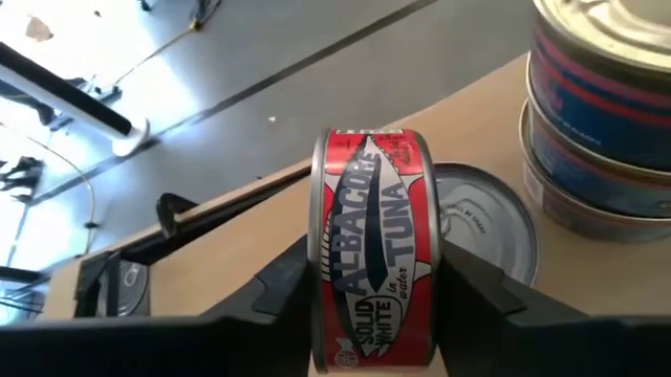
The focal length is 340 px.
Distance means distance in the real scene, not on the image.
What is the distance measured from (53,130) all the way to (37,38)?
30.59 inches

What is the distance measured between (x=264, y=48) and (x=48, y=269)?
1.978 metres

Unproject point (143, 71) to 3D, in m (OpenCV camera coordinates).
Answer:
(-1.546, -0.926, 2.659)

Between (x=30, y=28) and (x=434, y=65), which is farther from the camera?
(x=30, y=28)

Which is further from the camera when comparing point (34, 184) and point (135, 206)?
point (34, 184)

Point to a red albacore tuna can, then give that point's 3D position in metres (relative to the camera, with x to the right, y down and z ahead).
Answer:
(369, 251), at (0.007, 0.015, 0.083)

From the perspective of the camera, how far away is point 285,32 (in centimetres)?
206.2

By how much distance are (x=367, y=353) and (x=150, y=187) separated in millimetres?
2281

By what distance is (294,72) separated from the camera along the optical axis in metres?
1.889

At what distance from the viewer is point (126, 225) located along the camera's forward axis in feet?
6.627

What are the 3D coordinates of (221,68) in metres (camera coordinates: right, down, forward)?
(-0.771, -0.789, 2.217)

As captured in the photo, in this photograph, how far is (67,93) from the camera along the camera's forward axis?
80.32 inches

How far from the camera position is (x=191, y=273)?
0.892 feet

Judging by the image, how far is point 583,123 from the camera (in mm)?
106

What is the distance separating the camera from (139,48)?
2.838 m

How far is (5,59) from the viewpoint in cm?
179.1

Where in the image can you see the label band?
[369,209]

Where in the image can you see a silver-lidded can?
(488, 225)

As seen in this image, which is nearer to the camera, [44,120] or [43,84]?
[43,84]

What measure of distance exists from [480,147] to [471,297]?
0.167 meters
